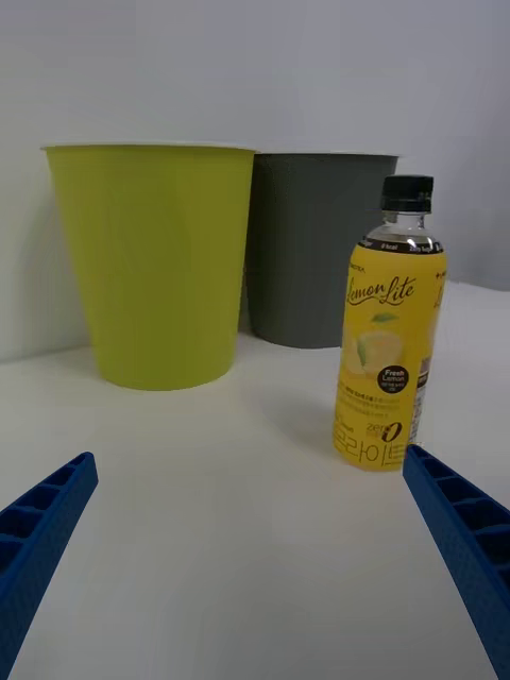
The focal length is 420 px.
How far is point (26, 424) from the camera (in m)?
0.36
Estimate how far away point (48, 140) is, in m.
0.44
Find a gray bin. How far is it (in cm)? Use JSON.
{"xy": [303, 227], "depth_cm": 46.8}
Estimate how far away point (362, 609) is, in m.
0.20
